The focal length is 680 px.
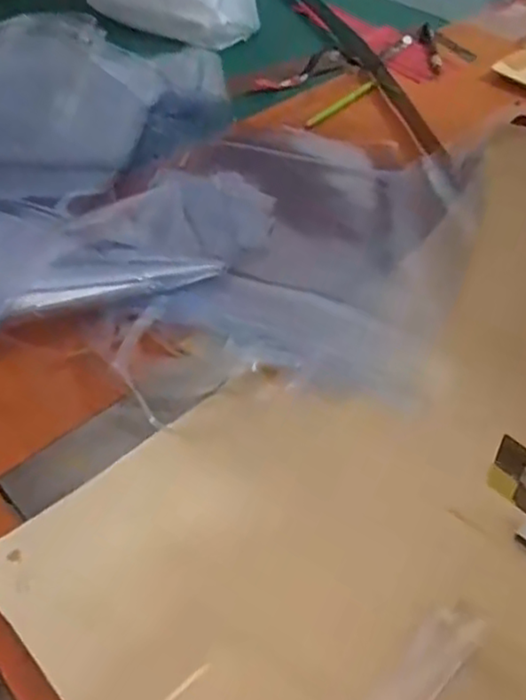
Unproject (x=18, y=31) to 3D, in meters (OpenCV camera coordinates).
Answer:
(-0.259, -0.337, 0.704)

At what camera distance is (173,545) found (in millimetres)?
413

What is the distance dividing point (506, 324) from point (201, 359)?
0.23m

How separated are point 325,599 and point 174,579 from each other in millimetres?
90

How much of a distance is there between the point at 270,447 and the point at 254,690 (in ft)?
0.47

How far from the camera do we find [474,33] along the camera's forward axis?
0.88m

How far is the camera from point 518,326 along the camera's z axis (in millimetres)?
507

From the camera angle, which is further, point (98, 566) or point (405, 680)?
point (98, 566)

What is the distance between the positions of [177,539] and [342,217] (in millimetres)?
322

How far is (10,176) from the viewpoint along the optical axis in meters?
0.62

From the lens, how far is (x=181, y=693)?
345 millimetres

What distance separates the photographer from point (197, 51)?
79.8 cm

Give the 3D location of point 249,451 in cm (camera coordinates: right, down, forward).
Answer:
(-0.8, 6.4, 44.3)

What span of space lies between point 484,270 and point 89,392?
0.31 metres

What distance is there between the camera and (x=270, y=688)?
0.35 meters

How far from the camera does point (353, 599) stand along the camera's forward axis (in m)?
0.42

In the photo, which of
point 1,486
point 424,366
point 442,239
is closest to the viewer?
point 1,486

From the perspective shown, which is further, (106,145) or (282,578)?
(106,145)

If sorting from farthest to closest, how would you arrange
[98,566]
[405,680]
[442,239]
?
[442,239], [98,566], [405,680]

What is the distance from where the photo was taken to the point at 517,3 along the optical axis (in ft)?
3.10

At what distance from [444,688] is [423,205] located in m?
0.39

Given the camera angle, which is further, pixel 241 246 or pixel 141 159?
pixel 141 159

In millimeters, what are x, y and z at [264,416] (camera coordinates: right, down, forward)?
(1, 43, 452)
